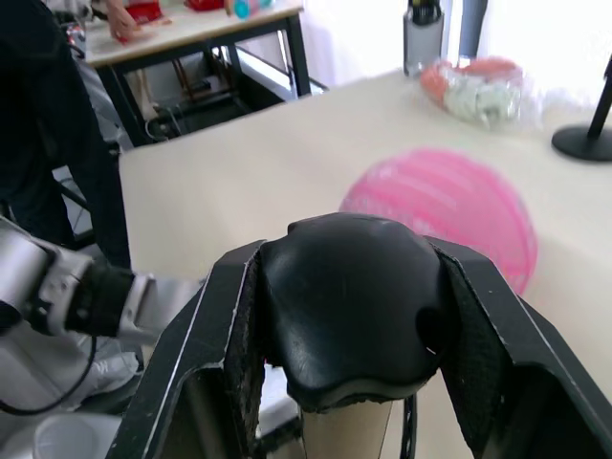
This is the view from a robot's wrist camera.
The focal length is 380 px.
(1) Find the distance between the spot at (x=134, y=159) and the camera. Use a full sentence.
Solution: The photo places the spot at (x=134, y=159) at a depth of 756 millimeters.
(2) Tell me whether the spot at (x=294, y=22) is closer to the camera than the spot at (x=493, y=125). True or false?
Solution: false
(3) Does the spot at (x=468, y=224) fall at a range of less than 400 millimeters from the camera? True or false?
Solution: true
